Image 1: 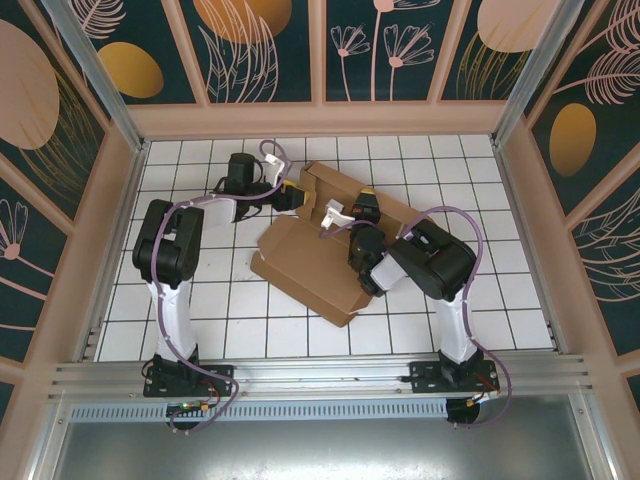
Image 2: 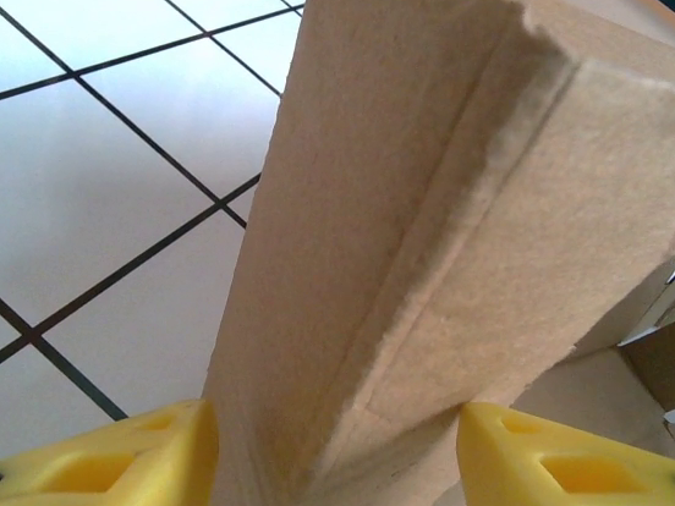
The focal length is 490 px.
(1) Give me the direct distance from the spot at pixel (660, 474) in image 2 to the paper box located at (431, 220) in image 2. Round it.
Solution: Approx. 0.05m
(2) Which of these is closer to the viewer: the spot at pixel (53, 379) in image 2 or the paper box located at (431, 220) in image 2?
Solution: The paper box located at (431, 220) in image 2
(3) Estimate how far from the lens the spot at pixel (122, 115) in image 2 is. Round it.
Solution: Approx. 0.24m
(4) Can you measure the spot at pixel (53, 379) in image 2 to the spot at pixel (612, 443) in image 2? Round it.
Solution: Approx. 0.16m
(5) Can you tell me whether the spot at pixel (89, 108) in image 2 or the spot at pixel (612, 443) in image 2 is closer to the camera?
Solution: The spot at pixel (612, 443) in image 2
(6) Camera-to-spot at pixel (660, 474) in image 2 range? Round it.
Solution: Approx. 0.07m
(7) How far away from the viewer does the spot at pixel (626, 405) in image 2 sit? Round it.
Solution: Approx. 0.29m
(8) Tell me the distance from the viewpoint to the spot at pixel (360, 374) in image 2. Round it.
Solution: Approx. 0.07m
